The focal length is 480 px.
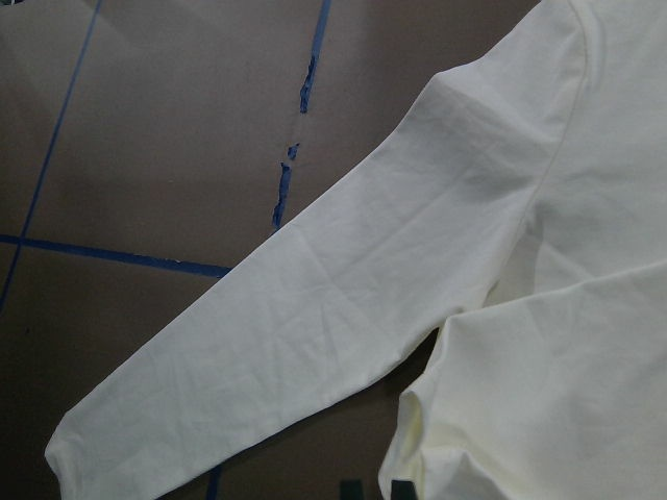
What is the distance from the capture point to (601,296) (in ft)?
0.847

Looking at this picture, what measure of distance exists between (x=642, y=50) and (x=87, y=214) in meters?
0.530

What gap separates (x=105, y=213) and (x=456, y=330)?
40.5cm

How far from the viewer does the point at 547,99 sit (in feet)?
0.989

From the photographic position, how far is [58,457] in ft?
1.475

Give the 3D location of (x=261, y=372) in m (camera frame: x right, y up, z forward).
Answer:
(-0.055, -0.093, 0.361)

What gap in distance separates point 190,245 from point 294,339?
0.490 feet

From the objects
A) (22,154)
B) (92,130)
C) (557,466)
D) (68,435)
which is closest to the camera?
(557,466)

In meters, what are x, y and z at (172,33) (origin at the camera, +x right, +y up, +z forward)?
(-0.182, 0.241, 0.541)

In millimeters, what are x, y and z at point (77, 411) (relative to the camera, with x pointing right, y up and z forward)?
(-244, -155, 456)

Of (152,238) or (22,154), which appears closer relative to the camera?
(152,238)

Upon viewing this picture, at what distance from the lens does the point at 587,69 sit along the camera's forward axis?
293mm

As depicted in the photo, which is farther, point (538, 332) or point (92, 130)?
point (92, 130)

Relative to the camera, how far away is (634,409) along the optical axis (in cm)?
23.8

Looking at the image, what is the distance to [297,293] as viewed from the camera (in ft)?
1.189

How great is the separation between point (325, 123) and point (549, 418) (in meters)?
0.264

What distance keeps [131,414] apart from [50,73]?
0.521 metres

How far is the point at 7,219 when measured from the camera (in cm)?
63.4

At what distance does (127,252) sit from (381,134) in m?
0.286

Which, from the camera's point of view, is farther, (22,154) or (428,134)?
(22,154)

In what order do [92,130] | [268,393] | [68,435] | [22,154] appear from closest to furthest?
[268,393]
[68,435]
[92,130]
[22,154]

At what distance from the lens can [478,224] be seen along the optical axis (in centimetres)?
30.3

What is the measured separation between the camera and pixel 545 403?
25.9cm
